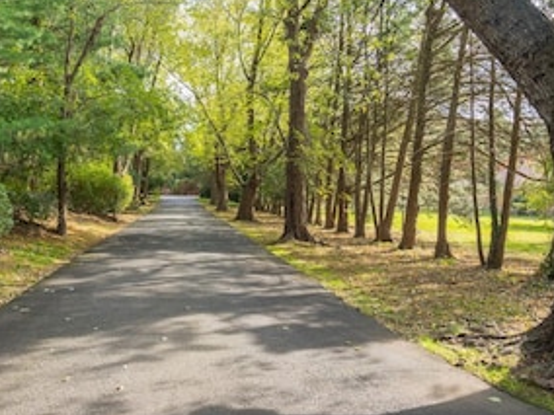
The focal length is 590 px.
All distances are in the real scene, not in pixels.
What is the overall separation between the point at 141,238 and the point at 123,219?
31.0 feet

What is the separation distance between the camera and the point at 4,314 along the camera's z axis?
658 cm

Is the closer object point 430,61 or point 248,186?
point 430,61

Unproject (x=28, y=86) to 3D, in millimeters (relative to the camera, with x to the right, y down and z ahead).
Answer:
(-6456, -3146, 14493)

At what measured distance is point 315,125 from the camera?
22666 mm

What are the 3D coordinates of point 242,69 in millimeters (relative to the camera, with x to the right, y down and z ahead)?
(-1556, -5996, 25651)

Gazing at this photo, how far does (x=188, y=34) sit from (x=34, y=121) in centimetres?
1505

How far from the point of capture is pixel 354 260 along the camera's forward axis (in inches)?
531

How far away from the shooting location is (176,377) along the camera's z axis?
15.3 feet

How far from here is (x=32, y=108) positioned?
13.7 meters

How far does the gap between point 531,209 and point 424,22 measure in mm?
5239

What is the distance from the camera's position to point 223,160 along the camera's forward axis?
29.4 meters

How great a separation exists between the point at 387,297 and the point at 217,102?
776 inches

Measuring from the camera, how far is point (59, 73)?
1504cm

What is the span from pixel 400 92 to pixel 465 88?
7.50ft

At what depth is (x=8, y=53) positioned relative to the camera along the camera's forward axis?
37.0 ft

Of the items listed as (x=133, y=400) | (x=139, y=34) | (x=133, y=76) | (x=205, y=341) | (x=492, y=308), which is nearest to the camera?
(x=133, y=400)

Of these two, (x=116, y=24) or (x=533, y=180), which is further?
(x=116, y=24)

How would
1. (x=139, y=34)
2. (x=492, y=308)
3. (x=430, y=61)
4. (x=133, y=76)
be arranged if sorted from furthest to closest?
(x=139, y=34) > (x=133, y=76) > (x=430, y=61) > (x=492, y=308)

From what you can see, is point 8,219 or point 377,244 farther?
point 377,244

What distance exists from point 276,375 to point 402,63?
44.7ft

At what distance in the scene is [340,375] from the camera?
197 inches

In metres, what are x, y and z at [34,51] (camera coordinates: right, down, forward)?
(-5.90, -3.81, 13.57)
